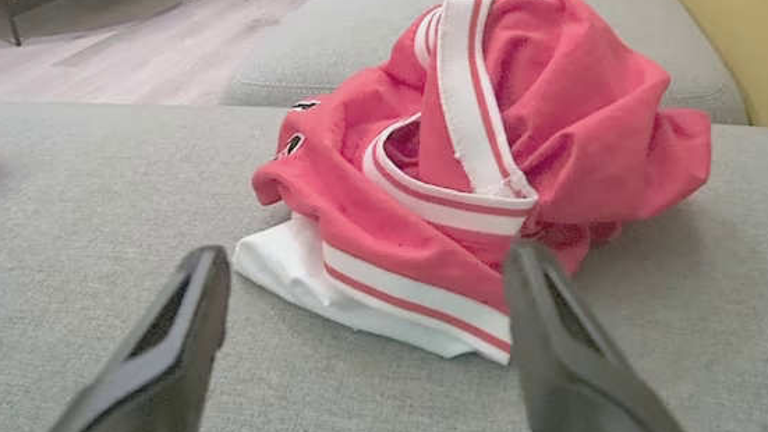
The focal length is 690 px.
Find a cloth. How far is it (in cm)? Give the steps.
Position in the image: (481, 144)
Edge pixels: (313, 311), (617, 38)
Size in the image = √((617 - 313)² + (311 - 38)²) = 409 px
Actual size ≈ 17.7 cm
Distance from the camera = focal length · actual size / size in the image = 690 · 17.7 / 409 = 29.9 cm
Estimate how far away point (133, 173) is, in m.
0.44
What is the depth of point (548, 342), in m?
0.09
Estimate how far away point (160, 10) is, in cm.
253.2
